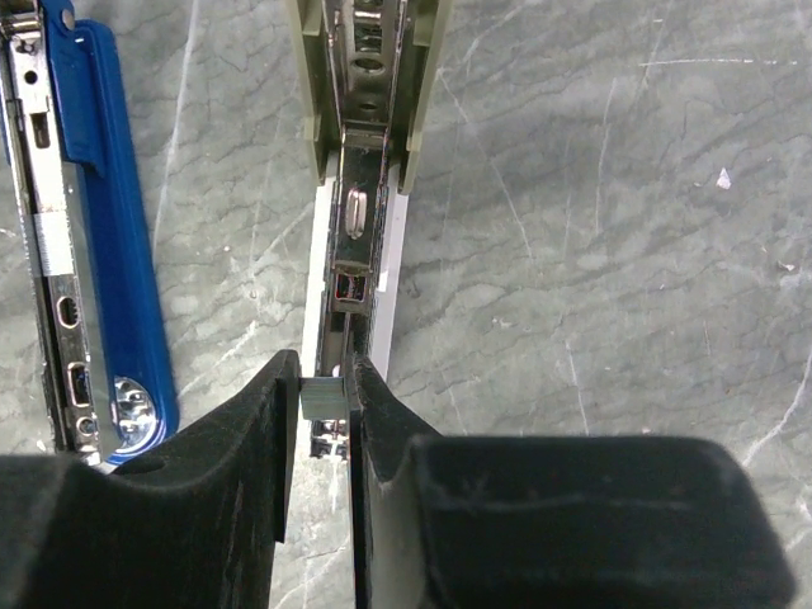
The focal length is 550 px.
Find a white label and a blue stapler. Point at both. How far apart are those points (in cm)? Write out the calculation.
White label: at (51, 222), depth ≈ 16.7 cm
Blue stapler: at (55, 69), depth ≈ 16.0 cm
Offset across the image ≈ 4.4 cm
Depth offset = 16.7 − 16.0 = 0.7 cm
Straight-line distance = √(offset across the image² + depth offset²) = √(4.4² + 0.7²) = 4.5 cm
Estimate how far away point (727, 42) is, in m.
0.17
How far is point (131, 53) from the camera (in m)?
0.18
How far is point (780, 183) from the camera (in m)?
0.18
